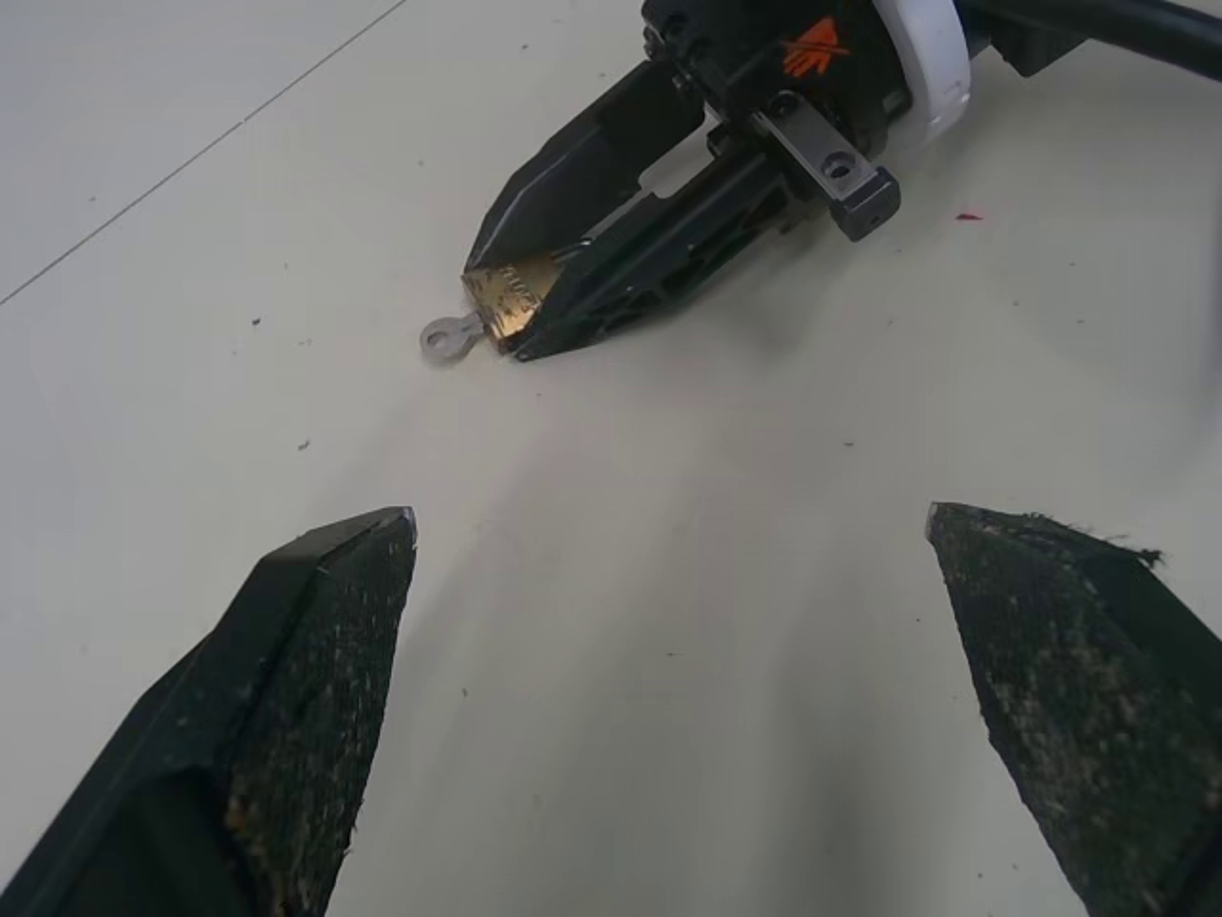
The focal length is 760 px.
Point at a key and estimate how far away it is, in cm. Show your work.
Pixel: (451, 337)
Opposite edges: (421, 344), (484, 336)
Apparent size = √((484 - 421)² + (344 - 336)²) = 64 px
Actual size ≈ 1.7 cm
Depth = focal length · actual size / apparent size = 760 · 1.7 / 64 = 20.2 cm
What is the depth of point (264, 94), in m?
0.271
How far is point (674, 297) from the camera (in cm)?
18.1
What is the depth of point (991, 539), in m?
0.087
